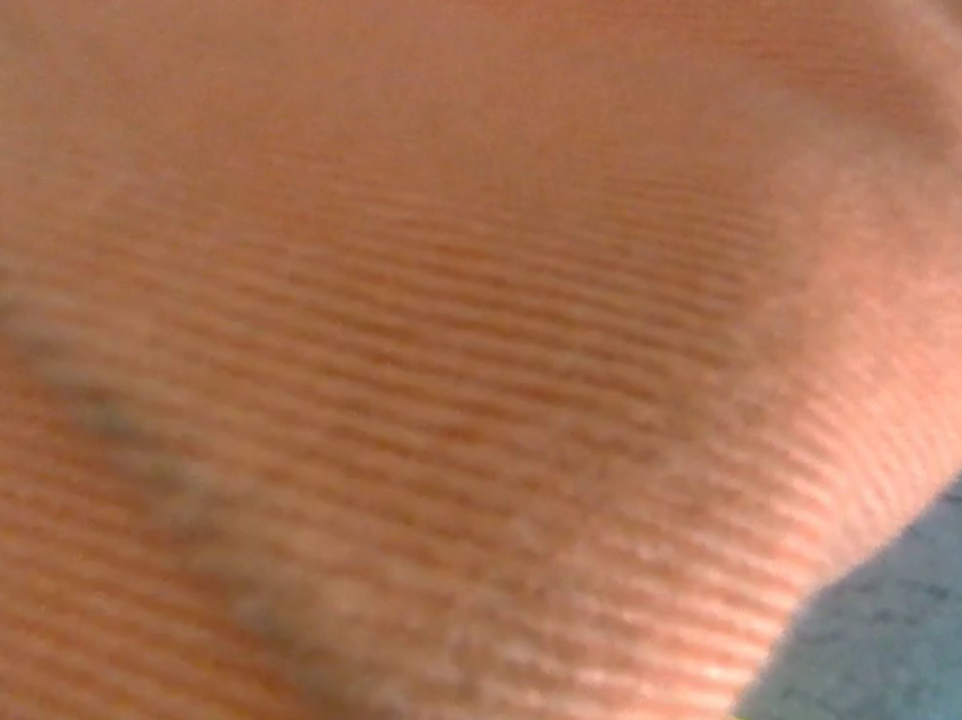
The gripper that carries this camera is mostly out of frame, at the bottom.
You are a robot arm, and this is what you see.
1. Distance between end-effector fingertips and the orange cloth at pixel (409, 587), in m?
That's about 0.046 metres.
